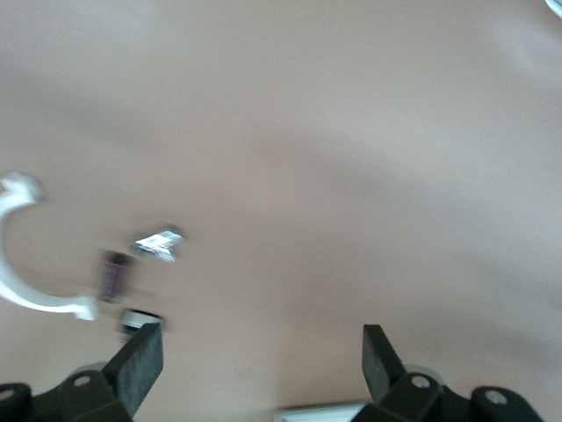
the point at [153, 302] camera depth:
48.2 centimeters
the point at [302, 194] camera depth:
45.4 centimeters
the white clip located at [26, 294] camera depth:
43.9 centimeters
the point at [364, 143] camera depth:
44.1 centimeters
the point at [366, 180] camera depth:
45.9 centimeters
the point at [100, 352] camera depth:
50.0 centimeters
